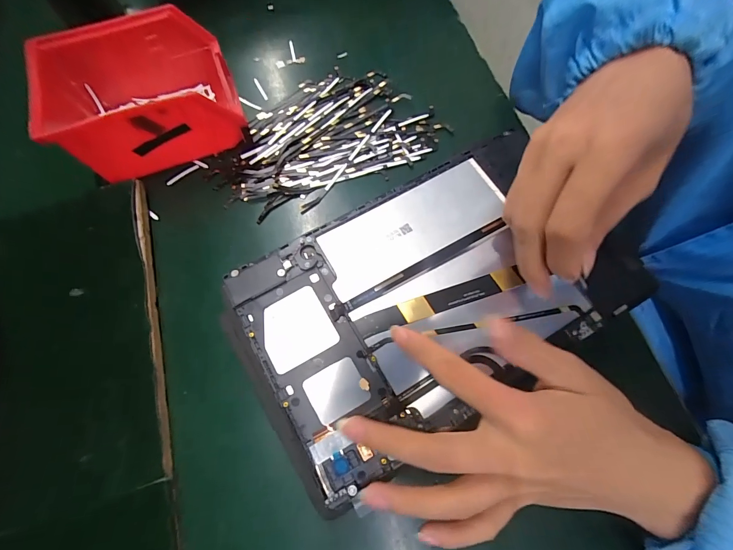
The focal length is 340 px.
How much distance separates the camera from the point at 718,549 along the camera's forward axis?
156 mm

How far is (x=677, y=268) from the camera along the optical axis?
280 mm

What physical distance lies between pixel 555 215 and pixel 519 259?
1.33 inches

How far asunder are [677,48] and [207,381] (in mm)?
341

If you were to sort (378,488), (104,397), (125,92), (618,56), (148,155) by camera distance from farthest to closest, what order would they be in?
1. (125,92)
2. (148,155)
3. (104,397)
4. (618,56)
5. (378,488)

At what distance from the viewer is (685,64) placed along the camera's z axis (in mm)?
175

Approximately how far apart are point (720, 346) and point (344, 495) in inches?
13.01

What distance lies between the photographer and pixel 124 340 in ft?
0.836

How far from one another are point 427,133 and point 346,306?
7.96 inches

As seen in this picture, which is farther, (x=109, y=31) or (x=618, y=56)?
(x=109, y=31)

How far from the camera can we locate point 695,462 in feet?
0.558

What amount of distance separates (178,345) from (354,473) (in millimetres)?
159

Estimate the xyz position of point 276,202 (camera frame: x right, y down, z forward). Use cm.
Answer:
(-7.9, -6.3, 30.2)

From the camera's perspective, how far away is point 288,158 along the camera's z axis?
315mm

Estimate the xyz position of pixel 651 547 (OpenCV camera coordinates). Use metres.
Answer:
(0.148, 0.142, 0.179)

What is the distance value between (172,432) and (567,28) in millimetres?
358

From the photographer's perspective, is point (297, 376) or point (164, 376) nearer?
point (297, 376)

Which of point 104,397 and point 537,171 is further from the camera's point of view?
point 104,397

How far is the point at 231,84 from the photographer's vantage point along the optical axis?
33.4cm

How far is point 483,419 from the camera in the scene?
0.581 feet

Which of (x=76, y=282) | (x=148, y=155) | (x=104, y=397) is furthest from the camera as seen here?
(x=148, y=155)

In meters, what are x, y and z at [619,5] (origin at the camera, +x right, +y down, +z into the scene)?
(0.132, -0.140, 0.179)

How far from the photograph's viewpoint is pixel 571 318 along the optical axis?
0.218 meters
